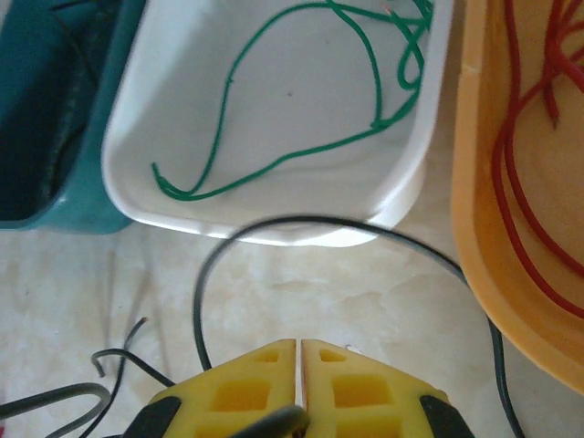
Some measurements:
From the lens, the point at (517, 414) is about 14 centimetres away.
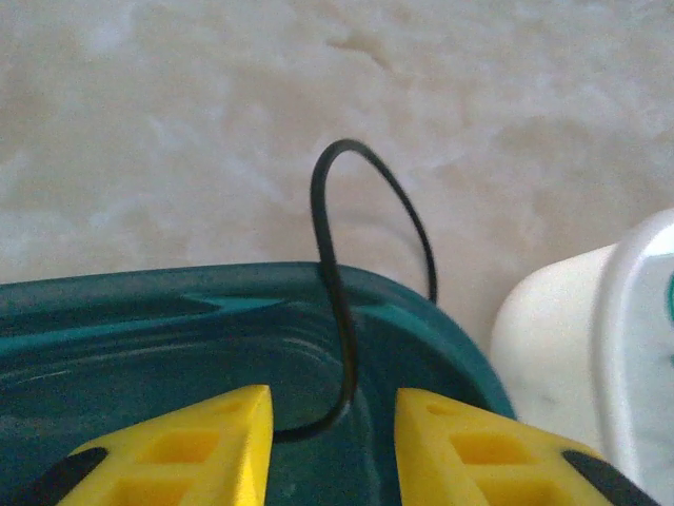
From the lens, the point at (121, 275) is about 7 centimetres away.
